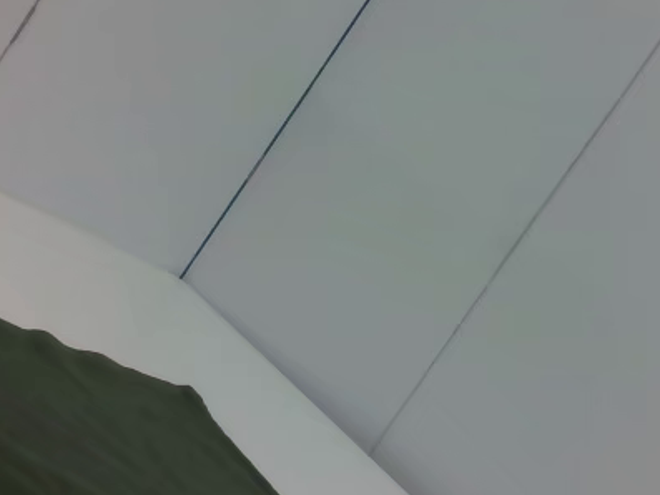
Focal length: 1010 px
I need to know: is the grey panelled wall at (461, 191) over 20 inches from the camera? Write 1 for yes and 0 for no.
1
what depth is pixel (476, 394) at
Answer in inches. A rough figure will do. Don't use digits.
forty-three inches
Measure the straight-line distance from the grey panelled wall at (461, 191) to pixel (501, 366). Answer in inches. A rough figure will do. Don't use digits.
eight inches
Depth estimate for pixel (95, 112), please. Answer in inches. A rough figure will do. Don't use digits.
forty-six inches
